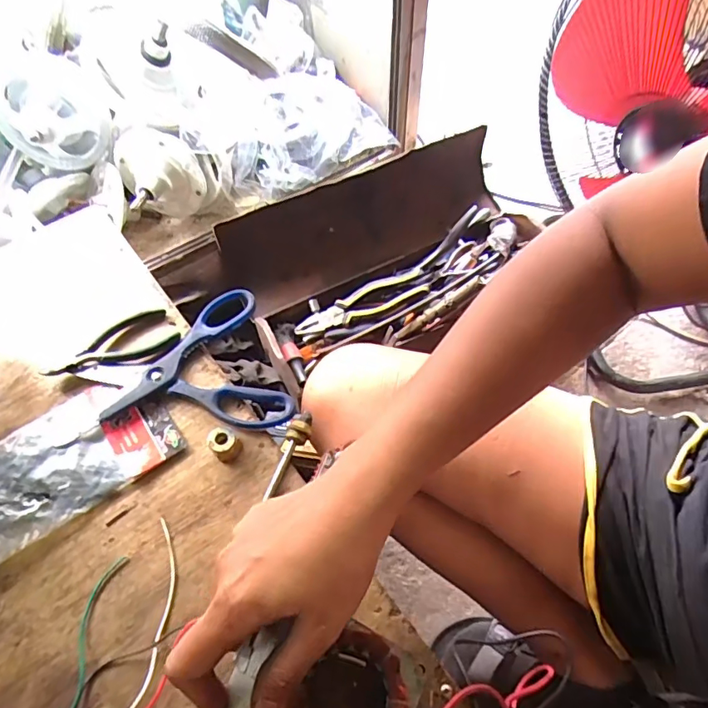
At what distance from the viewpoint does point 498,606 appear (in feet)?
1.488

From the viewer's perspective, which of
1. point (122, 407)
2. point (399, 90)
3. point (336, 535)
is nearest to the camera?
point (336, 535)

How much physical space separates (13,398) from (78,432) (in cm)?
7.8

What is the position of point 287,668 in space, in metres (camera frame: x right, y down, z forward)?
(-0.033, 0.154, 0.247)

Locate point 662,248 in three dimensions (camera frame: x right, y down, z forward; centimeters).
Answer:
(17.4, -6.0, 28.4)

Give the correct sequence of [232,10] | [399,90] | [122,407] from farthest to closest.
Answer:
[232,10]
[399,90]
[122,407]

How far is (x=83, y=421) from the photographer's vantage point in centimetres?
41.5

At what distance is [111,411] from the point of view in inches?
16.12

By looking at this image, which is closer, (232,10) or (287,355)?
(287,355)

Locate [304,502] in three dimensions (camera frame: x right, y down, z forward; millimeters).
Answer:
(-27, 81, 275)

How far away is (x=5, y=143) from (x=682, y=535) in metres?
0.921

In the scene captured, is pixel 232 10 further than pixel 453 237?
Yes

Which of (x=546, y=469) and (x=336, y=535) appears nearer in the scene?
(x=336, y=535)

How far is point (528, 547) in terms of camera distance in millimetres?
436

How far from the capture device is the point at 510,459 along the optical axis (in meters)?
0.416

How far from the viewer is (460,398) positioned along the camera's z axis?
0.919 feet

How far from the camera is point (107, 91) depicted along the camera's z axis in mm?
695

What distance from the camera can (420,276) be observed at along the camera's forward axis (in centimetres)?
73.7

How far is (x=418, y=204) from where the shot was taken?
0.813 m

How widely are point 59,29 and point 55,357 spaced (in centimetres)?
51.7

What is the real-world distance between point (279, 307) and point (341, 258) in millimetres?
127

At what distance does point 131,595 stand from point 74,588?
43mm

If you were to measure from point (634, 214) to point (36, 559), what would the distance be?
0.457 metres
